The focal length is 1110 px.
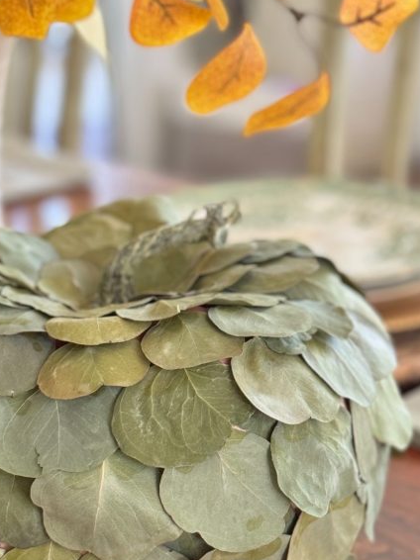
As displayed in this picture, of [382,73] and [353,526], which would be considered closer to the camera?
[353,526]

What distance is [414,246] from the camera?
3.33ft

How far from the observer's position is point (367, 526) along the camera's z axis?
563 mm

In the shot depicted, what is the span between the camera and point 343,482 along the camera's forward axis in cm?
52

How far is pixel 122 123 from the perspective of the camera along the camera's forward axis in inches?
140

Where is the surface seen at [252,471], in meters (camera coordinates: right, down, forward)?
(0.02, 0.09, 0.50)

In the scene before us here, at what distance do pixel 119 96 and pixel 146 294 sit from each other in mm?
3008

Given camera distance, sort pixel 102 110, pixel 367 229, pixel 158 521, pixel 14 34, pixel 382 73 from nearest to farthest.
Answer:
1. pixel 158 521
2. pixel 14 34
3. pixel 367 229
4. pixel 382 73
5. pixel 102 110

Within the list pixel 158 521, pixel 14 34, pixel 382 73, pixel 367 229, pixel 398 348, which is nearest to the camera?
pixel 158 521

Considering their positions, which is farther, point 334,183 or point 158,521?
point 334,183

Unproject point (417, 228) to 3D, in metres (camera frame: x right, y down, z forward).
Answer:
(0.20, -0.05, 1.06)

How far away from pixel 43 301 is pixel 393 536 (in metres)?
0.27

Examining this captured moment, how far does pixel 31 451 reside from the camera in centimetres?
49

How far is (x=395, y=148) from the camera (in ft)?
5.05

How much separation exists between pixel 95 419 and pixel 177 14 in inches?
8.9

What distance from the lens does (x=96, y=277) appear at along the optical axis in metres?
0.62

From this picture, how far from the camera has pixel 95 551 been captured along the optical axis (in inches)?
18.8

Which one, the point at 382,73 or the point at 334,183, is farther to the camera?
the point at 382,73

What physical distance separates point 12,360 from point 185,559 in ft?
0.40

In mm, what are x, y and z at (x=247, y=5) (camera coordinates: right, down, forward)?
(114, -854, 3519)

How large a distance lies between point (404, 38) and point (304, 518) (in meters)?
1.09

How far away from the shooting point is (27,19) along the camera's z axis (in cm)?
57

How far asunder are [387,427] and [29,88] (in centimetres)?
148
